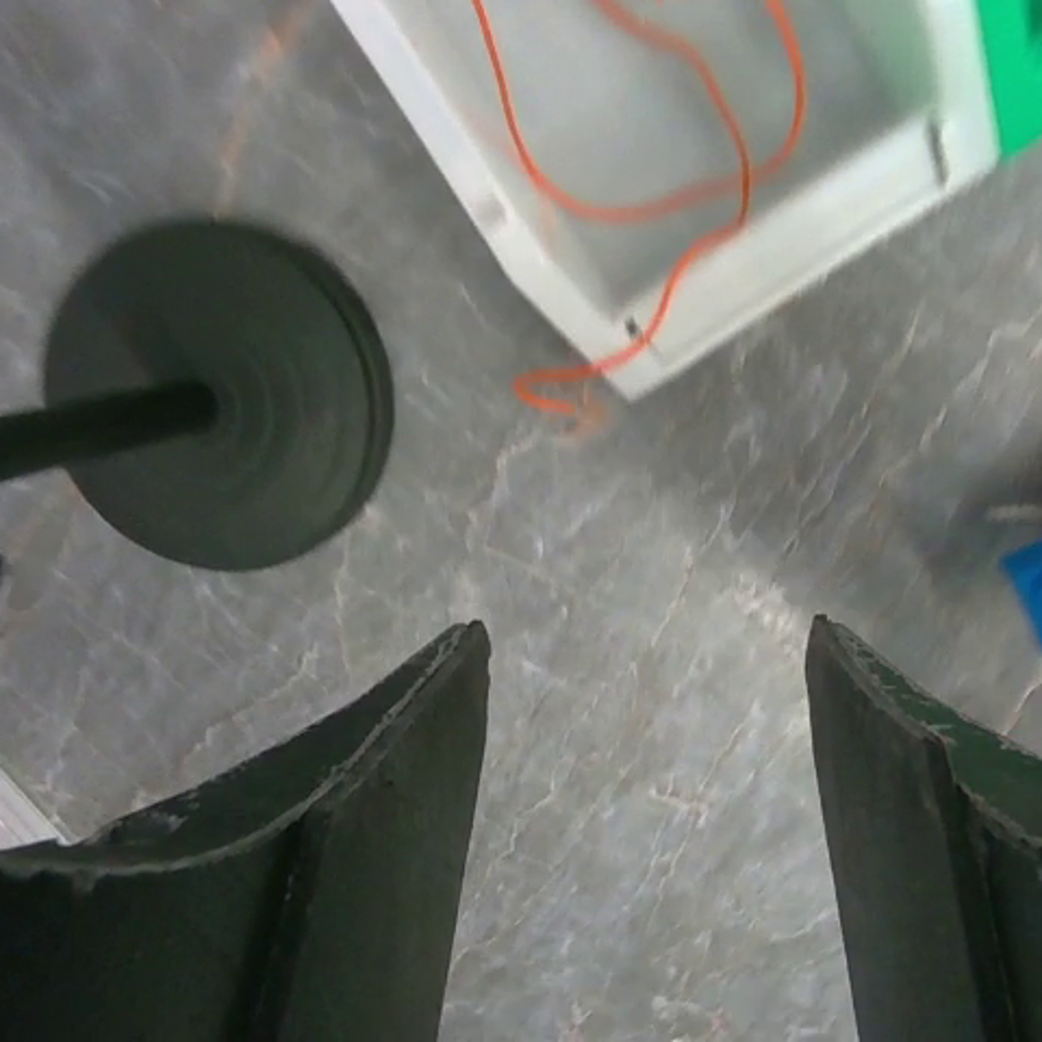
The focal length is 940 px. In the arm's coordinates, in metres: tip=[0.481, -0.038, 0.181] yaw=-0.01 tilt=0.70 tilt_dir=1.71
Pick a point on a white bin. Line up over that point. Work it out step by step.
White bin: pixel (621, 124)
Going straight down, the gripper lands at: (713, 490)
Gap right in the picture ≈ -0.027 m
Gap up in the picture ≈ 0.113 m
Picture right, in the arm's axes = (cos(yaw), sin(yaw)) = (cos(-0.01), sin(-0.01)) = (1.000, -0.010)
Picture up, in the arm's axes = (-sin(yaw), cos(yaw)) = (0.010, 1.000)
Move = gap right * picture right + gap up * picture up = -0.027 * (1.000, -0.010) + 0.113 * (0.010, 1.000) = (-0.026, 0.113) m
Target = tip + move = (0.481, -0.038) + (-0.026, 0.113) = (0.455, 0.075) m
Distance to move = sqrt((-0.026)^2 + 0.113^2) = 0.116 m
Already lined up (within 0.02 m)? 0.116 >= 0.02, so no
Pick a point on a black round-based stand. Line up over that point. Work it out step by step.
Black round-based stand: pixel (207, 305)
Going straight down, the gripper lands at: (713, 490)
Gap right in the picture ≈ -0.156 m
Gap up in the picture ≈ 0.059 m
Picture right, in the arm's axes = (cos(yaw), sin(yaw)) = (cos(-0.01), sin(-0.01)) = (1.000, -0.010)
Picture up, in the arm's axes = (-sin(yaw), cos(yaw)) = (0.010, 1.000)
Move = gap right * picture right + gap up * picture up = -0.156 * (1.000, -0.010) + 0.059 * (0.010, 1.000) = (-0.155, 0.061) m
Target = tip + move = (0.481, -0.038) + (-0.155, 0.061) = (0.326, 0.023) m
Distance to move = sqrt((-0.155)^2 + 0.061^2) = 0.167 m
Already lined up (within 0.02 m)? 0.167 >= 0.02, so no
